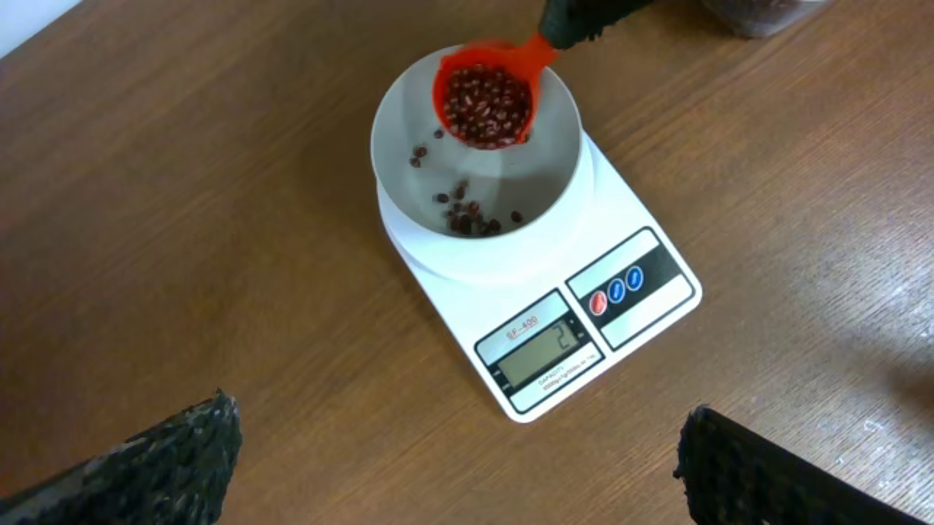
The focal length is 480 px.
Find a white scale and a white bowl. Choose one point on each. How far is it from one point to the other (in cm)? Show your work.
White scale: pixel (546, 328), depth ≈ 31.0 cm
White bowl: pixel (530, 180), depth ≈ 30.3 cm
Gap across the image ≈ 9.7 cm
Depth gap = 31.0 − 30.3 = 0.7 cm
Total distance = √(gap across the image² + depth gap²) = √(9.7² + 0.7²) = 9.7 cm
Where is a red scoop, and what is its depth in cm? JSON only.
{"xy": [523, 60], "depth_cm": 23.6}
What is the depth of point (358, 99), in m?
0.375
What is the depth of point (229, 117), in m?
0.384
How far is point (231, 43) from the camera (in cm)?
39.8
